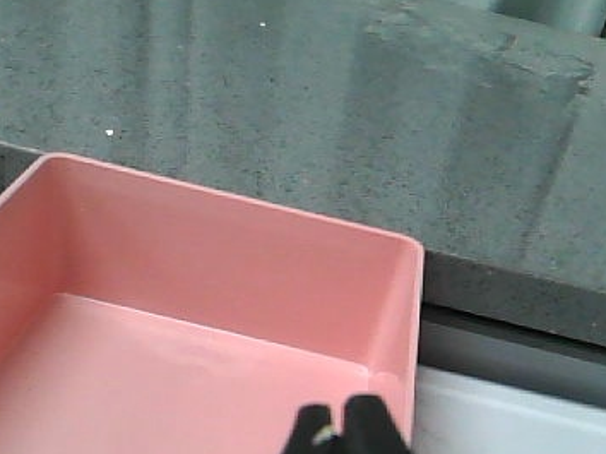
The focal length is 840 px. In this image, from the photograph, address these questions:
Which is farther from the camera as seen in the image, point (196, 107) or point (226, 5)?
point (226, 5)

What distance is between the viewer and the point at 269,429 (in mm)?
494

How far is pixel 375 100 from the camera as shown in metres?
0.745

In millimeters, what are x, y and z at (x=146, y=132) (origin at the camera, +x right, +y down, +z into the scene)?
(-110, -66, 600)

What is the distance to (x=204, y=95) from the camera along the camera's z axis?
0.680 meters

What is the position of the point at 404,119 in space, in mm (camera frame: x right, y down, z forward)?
(88, -93, 717)

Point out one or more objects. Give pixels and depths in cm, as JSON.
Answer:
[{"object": "pink bin", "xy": [221, 211], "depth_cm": 52.1}]

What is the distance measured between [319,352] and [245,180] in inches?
4.94

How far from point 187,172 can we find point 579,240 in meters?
0.274

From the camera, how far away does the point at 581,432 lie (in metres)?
0.547

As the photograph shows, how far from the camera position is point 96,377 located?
507mm

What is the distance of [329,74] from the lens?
78.0 centimetres

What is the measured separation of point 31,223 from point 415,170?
0.276 m

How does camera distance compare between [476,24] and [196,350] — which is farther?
[476,24]

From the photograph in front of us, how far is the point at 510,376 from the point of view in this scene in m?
0.573

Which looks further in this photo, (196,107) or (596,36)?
(596,36)

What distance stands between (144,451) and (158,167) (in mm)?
188

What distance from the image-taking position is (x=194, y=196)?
0.519 meters
